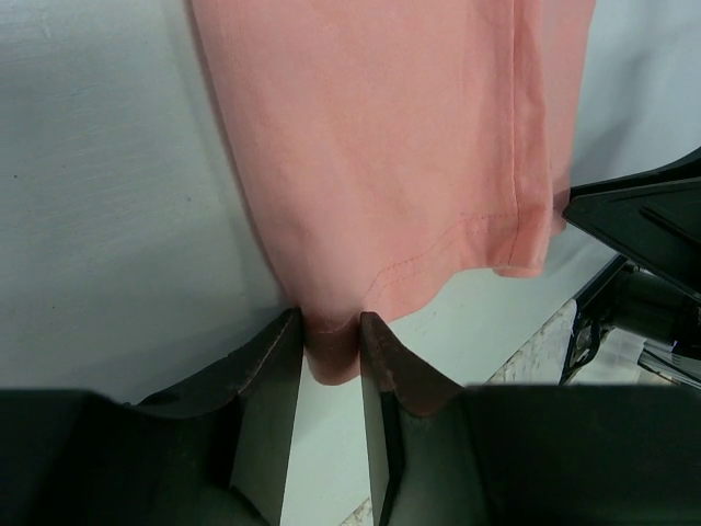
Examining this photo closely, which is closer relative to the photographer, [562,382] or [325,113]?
[325,113]

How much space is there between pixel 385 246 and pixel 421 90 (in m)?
0.057

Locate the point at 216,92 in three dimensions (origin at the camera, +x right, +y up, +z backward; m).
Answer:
(-0.032, 0.044, -0.107)

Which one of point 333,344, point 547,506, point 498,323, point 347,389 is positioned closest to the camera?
point 547,506

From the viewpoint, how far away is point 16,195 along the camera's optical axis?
86mm

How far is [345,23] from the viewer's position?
0.399 ft

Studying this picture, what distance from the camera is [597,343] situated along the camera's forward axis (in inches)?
16.44

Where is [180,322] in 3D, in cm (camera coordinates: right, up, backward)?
(-4.7, -1.5, -12.0)

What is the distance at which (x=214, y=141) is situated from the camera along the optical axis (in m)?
0.111

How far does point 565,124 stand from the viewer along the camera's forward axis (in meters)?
0.231

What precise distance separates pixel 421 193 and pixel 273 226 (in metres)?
0.068

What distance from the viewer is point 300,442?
17.3 cm

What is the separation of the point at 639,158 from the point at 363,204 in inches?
13.88

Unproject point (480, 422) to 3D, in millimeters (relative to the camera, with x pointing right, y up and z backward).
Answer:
(10, -12, -33)

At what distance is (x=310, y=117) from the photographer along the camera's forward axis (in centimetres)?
12.1

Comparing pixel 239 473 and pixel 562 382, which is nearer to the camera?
pixel 239 473

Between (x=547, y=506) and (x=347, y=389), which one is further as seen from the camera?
(x=347, y=389)

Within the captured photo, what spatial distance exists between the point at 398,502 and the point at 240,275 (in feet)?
0.268

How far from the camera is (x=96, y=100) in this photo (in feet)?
0.298

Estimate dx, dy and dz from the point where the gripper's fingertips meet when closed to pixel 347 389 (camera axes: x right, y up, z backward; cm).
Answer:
(0.6, -3.5, -3.5)

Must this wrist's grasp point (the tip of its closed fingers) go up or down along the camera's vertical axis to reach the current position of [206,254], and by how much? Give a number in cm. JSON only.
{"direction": "up", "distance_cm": 2.1}

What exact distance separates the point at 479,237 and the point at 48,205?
0.558 ft

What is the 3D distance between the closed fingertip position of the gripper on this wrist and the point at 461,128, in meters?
0.094

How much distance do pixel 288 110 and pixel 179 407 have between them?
0.267ft

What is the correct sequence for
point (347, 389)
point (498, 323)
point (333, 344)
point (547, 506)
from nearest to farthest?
1. point (547, 506)
2. point (333, 344)
3. point (347, 389)
4. point (498, 323)

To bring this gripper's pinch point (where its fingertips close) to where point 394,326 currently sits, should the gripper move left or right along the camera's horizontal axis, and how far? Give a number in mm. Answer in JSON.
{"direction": "right", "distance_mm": 28}

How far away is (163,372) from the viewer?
0.397 ft
